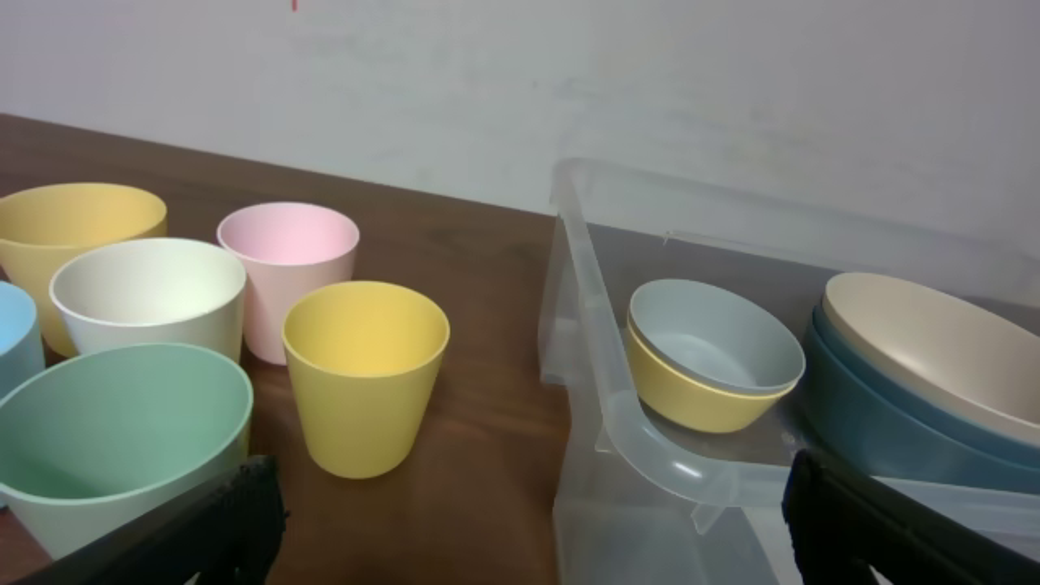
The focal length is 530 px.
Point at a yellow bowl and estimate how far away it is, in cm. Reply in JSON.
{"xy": [694, 405], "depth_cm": 32.5}
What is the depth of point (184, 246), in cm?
28.0
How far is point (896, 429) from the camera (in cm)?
30.3
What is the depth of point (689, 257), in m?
0.40
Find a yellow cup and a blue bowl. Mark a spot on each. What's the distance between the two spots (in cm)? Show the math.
Yellow cup: pixel (366, 332), depth ≈ 29.2 cm
Blue bowl: pixel (868, 431), depth ≈ 31.8 cm
Offset in the image plane ≈ 30.3 cm
Depth offset = 31.8 - 29.2 = 2.6 cm
Straight-line distance = √(offset in the image plane² + depth offset²) = √(30.3² + 2.6²) = 30.4 cm
